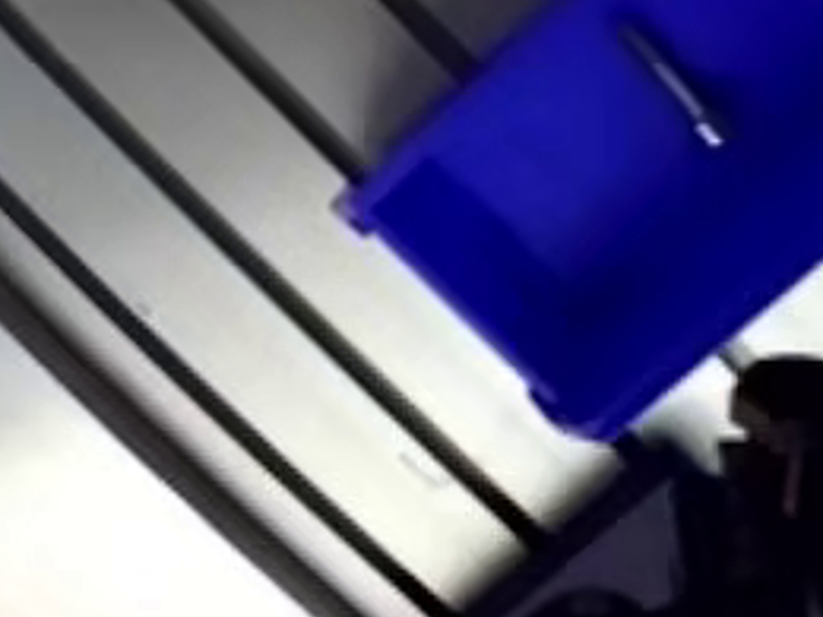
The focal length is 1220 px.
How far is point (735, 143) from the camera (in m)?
0.387
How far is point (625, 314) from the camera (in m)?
0.389
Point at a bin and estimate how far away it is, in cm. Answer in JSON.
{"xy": [818, 58], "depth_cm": 37.8}
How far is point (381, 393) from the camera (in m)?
0.431
